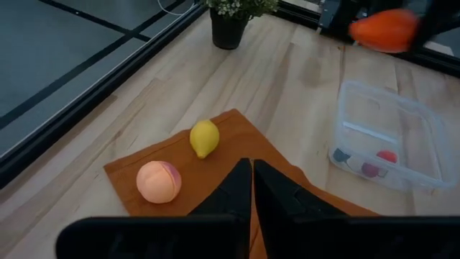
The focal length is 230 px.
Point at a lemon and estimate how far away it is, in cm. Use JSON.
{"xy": [205, 132], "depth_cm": 33.4}
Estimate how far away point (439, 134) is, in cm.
36.7
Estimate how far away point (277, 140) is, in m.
0.40
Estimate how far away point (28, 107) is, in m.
1.38
